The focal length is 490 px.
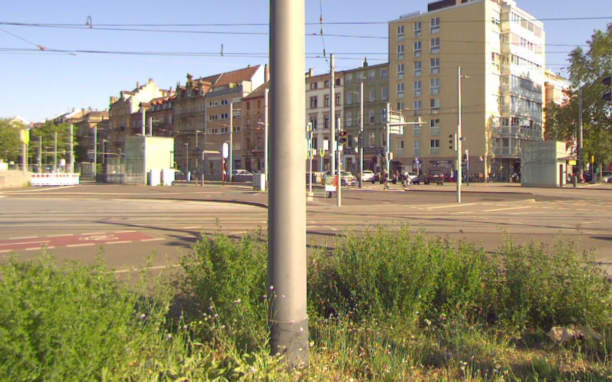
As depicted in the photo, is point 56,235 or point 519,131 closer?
point 56,235

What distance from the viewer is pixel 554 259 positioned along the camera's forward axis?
8.20m

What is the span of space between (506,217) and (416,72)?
187 ft

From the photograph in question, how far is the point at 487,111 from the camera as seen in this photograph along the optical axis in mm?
61460

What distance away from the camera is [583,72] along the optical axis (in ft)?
195

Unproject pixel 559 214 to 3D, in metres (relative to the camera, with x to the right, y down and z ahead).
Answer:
(8.26, 0.75, 15.31)

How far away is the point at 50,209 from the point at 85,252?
10.1 metres

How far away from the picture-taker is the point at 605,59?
56.8m

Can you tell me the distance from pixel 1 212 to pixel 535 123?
6902 centimetres

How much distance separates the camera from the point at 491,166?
6301 centimetres

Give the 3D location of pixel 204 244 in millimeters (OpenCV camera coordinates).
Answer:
(-1932, 987, 9846)

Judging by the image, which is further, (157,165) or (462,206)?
(157,165)

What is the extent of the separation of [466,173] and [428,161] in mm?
6207

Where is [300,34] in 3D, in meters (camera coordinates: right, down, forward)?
(-0.04, -1.09, 3.52)

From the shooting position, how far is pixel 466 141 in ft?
204

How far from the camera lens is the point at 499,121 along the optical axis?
6370cm

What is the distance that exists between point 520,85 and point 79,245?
66.9 m

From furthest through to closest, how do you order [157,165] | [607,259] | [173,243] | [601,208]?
1. [157,165]
2. [601,208]
3. [173,243]
4. [607,259]

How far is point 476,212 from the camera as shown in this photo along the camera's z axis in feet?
52.7

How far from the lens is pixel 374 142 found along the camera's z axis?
73.8m

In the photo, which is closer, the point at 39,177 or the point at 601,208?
the point at 601,208

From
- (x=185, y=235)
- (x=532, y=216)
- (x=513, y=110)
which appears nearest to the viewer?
(x=185, y=235)

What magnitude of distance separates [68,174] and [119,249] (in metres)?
43.7
